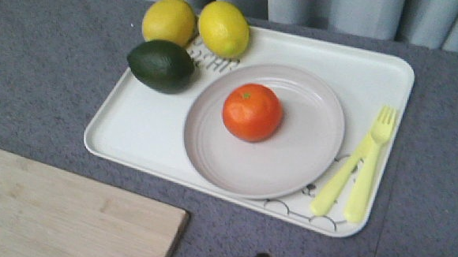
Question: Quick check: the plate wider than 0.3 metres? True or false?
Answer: False.

